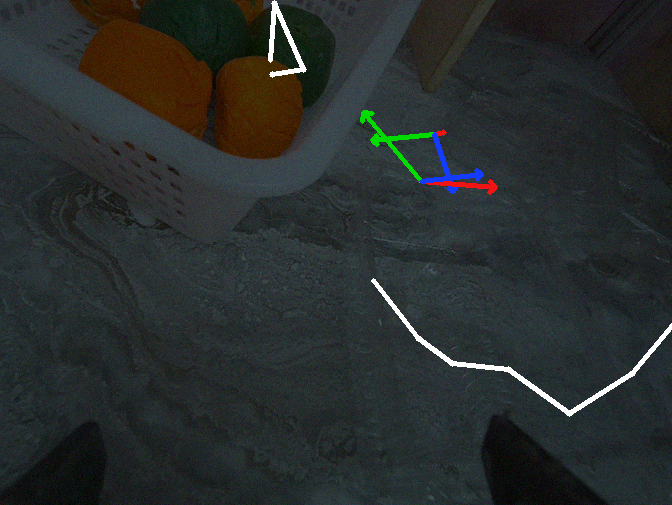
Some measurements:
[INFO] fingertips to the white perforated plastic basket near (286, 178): 7.8 centimeters
